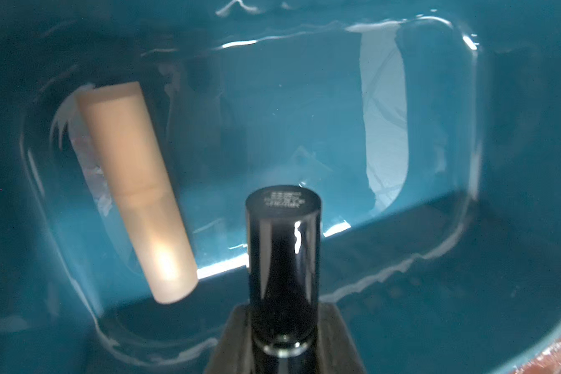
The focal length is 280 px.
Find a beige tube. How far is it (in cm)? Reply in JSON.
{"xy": [113, 108], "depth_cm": 9.4}
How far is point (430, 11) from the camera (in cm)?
13.7
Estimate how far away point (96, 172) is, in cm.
11.1
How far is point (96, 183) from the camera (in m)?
0.112
